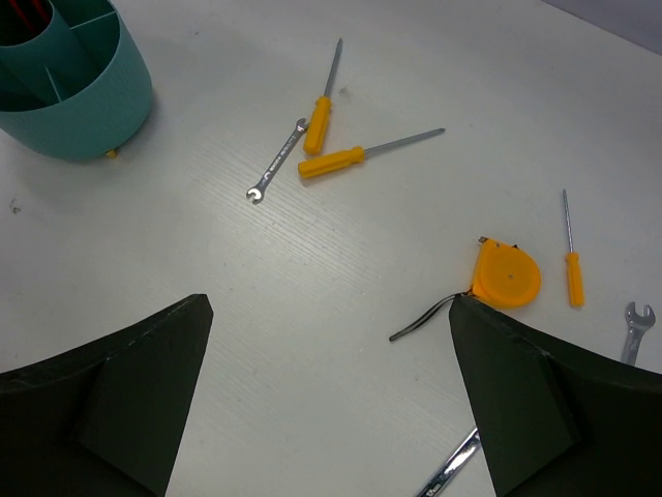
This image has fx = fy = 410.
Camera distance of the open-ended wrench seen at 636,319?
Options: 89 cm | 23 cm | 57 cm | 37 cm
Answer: 37 cm
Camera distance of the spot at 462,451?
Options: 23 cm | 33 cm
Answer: 33 cm
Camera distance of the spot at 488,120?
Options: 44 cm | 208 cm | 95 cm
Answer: 44 cm
